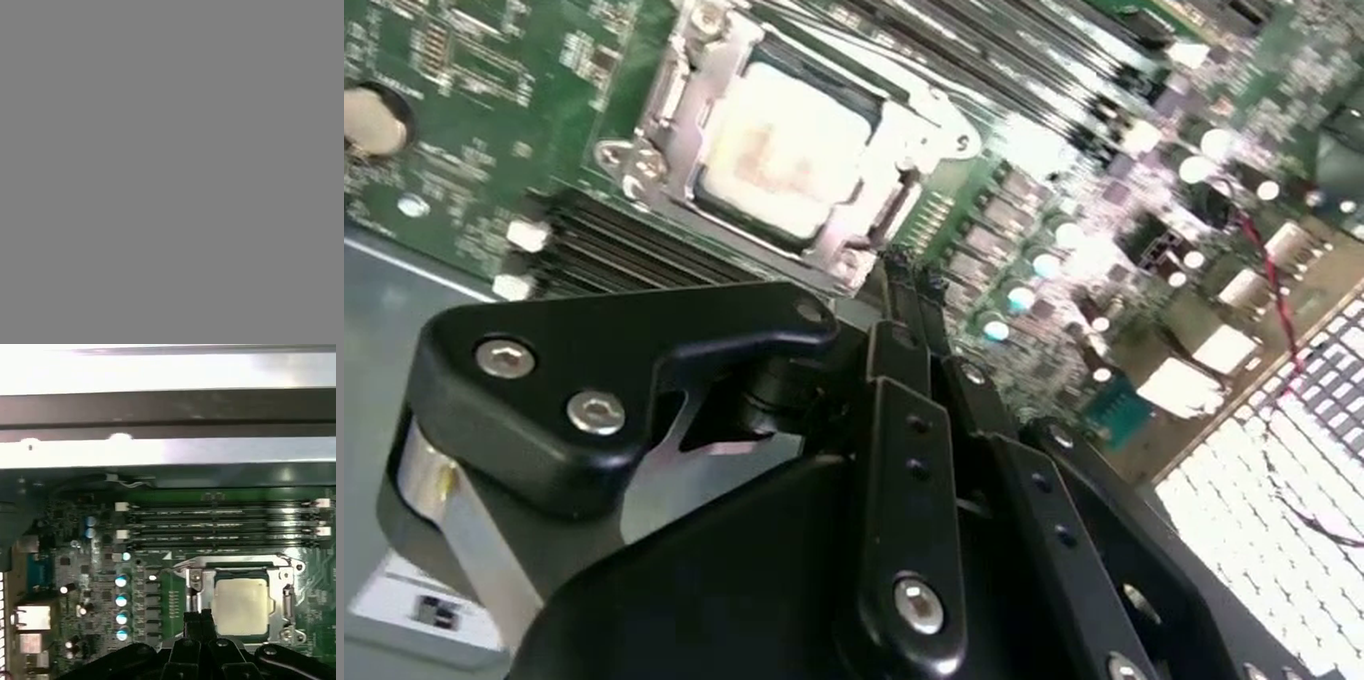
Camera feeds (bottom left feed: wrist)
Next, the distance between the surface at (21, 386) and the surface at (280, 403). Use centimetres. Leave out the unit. 7
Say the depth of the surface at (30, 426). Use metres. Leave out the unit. 0.07
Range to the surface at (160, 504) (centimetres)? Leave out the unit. 22
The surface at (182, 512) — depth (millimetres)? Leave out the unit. 217
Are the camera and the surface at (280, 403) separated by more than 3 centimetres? yes
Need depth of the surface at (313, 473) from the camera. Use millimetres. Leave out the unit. 166
